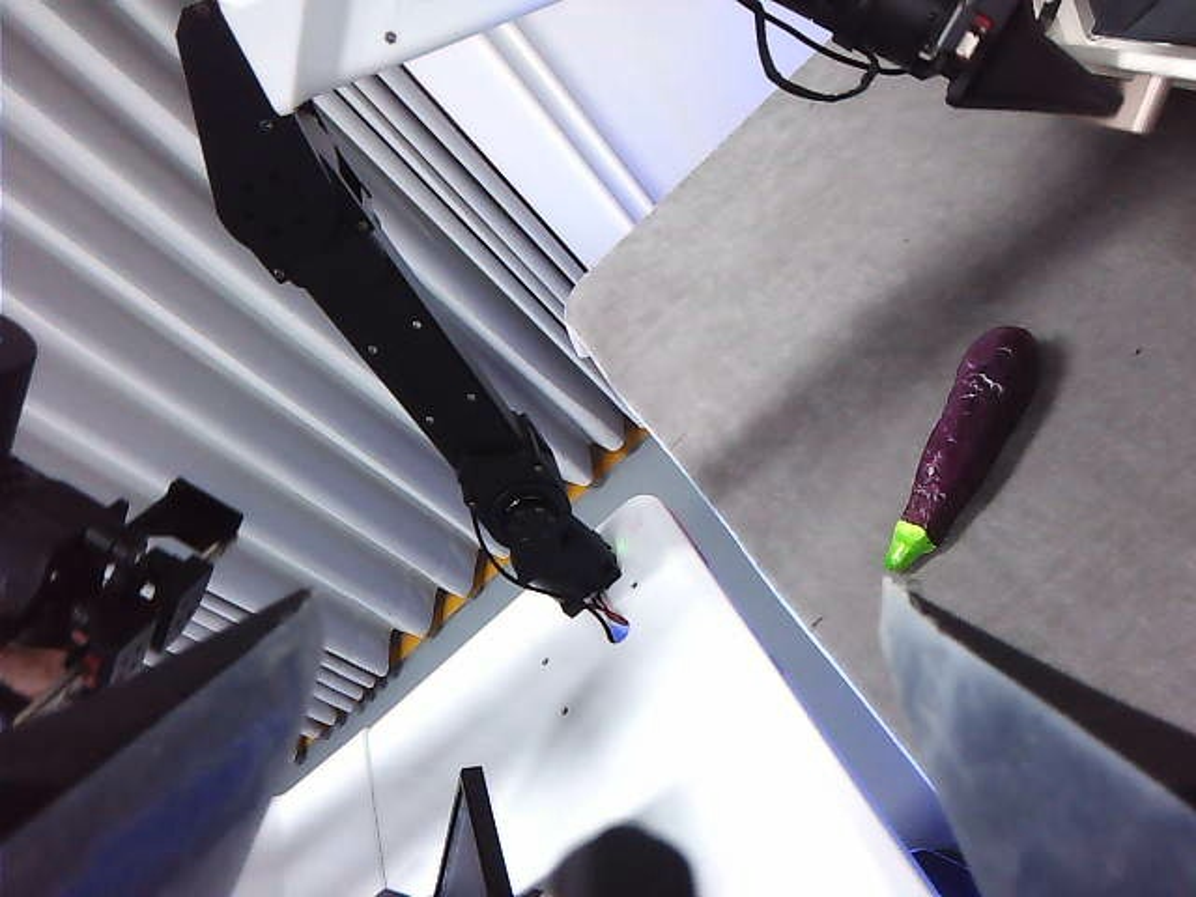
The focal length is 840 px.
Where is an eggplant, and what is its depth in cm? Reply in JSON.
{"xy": [991, 393], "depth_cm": 49.9}
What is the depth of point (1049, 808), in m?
0.091
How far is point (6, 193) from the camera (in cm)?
124.9
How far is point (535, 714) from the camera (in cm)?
61.6
